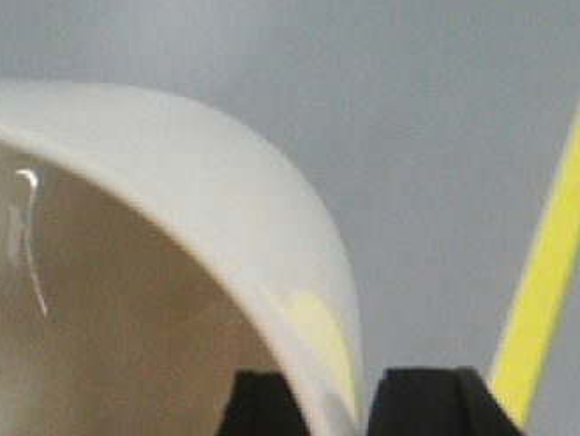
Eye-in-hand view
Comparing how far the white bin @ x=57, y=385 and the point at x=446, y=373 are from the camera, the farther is the white bin @ x=57, y=385.
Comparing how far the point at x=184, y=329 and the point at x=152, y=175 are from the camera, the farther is the point at x=184, y=329.
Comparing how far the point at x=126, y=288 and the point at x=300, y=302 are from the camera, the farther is the point at x=126, y=288.
